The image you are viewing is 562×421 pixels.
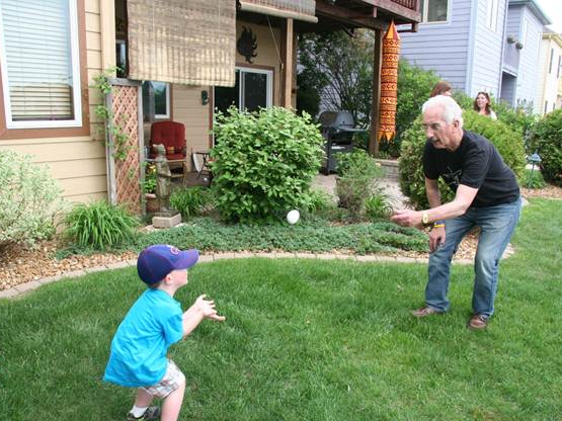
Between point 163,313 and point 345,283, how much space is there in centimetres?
238

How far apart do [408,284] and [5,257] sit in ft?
11.5

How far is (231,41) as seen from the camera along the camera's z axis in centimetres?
691

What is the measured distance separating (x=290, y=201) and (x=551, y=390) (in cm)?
343

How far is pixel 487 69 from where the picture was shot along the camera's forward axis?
15545mm

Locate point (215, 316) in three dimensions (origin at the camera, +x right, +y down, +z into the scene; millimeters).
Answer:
(-288, 464, 2274)

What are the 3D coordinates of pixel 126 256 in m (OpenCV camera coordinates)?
(-1.45, 0.43, 4.86)

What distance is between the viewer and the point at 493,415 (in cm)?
255

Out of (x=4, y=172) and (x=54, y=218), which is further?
(x=54, y=218)

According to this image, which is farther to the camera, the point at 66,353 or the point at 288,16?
the point at 288,16

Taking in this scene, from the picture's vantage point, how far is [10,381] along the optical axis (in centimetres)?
269

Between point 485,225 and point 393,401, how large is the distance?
1.44m

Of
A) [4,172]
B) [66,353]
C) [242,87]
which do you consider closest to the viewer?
[66,353]

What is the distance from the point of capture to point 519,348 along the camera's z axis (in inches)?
127

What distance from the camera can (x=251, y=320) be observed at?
3.42 meters

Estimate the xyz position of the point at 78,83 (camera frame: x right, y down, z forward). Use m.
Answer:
(-2.18, -1.37, 5.61)

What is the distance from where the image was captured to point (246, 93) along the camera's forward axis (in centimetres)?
1160

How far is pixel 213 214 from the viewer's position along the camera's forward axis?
6.48 metres

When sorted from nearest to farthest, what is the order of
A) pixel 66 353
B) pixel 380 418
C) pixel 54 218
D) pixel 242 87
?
pixel 380 418, pixel 66 353, pixel 54 218, pixel 242 87

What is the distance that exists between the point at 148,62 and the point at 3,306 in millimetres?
3391

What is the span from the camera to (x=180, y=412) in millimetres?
2503

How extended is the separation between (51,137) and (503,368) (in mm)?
4773

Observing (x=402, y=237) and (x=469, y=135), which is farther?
(x=402, y=237)
